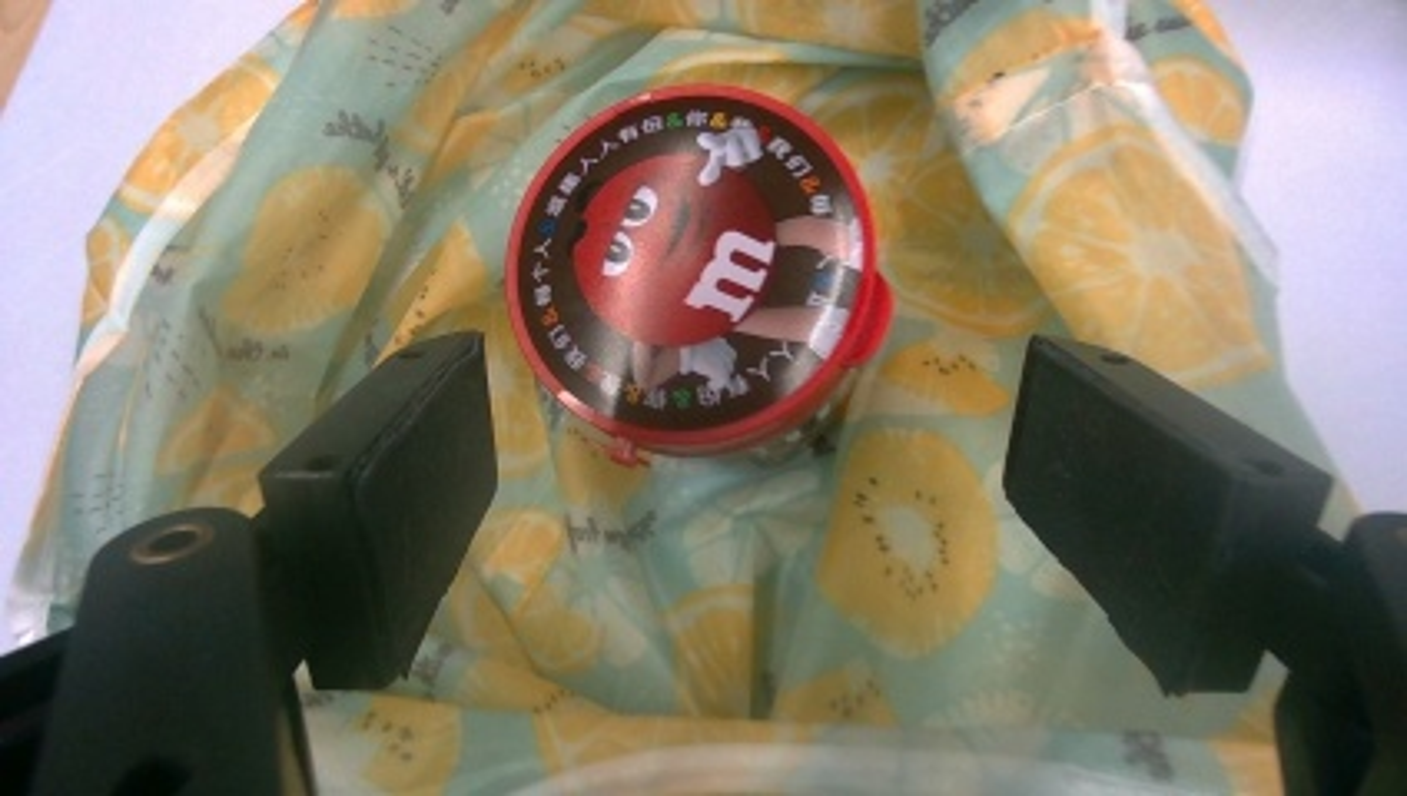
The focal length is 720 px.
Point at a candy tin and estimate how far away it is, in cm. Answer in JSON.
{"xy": [695, 266], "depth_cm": 12.1}
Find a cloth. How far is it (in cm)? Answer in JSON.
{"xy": [930, 548], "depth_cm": 15.2}
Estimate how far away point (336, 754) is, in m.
0.125
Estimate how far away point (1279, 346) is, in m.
0.132
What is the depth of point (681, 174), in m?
0.124
